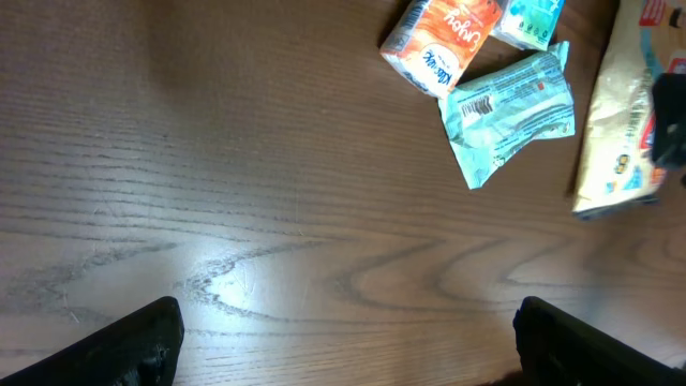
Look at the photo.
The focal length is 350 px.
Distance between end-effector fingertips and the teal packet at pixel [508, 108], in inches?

Roughly 9.0 in.

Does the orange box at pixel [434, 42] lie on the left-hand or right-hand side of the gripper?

Right, as far as I can tell.

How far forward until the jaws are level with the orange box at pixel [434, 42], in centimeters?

16.8 cm from the fingertips.

